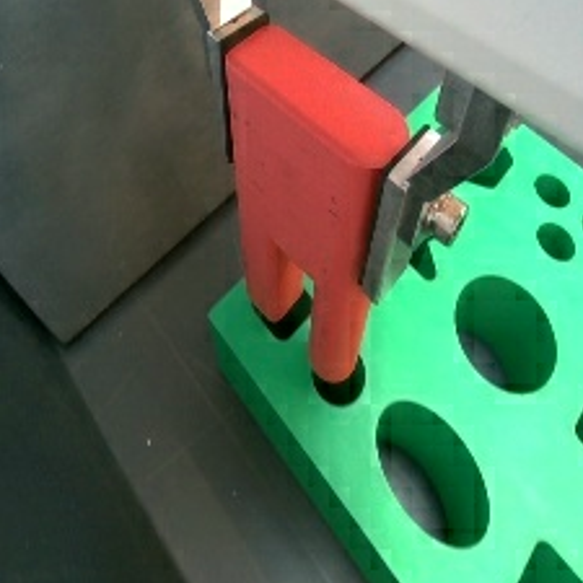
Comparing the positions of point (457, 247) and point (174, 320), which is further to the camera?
point (174, 320)

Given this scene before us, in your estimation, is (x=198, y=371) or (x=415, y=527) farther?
(x=198, y=371)

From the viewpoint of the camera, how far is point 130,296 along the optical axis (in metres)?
0.272

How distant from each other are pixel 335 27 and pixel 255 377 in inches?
10.12

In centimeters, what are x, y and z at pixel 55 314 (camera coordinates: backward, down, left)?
(-24.3, 1.1, 14.4)

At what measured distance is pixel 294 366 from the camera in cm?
20.2

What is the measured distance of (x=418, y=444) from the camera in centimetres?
21.8

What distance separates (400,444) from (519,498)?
62 millimetres

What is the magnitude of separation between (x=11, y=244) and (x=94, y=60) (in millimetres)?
95

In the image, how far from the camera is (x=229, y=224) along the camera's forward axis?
30.0 cm

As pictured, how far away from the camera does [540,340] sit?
0.740 ft

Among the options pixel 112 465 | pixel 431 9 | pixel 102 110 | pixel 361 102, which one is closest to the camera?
pixel 431 9

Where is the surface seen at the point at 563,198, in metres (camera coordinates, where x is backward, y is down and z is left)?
(-0.264, -0.045, -0.176)

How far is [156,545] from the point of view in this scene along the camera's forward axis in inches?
8.13

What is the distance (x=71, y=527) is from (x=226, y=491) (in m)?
0.084

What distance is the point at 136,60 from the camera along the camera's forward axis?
9.97 inches

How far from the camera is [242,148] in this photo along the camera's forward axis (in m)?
0.146

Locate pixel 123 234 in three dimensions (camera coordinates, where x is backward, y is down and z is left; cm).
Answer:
(-26.0, -2.8, 11.0)

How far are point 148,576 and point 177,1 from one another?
10.06 inches

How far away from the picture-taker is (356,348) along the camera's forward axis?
17.6 centimetres

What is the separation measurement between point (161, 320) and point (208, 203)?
74mm

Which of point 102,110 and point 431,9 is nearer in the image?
point 431,9

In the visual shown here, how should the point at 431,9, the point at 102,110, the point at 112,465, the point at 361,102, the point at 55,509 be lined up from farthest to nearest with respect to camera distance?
the point at 102,110
the point at 112,465
the point at 55,509
the point at 361,102
the point at 431,9
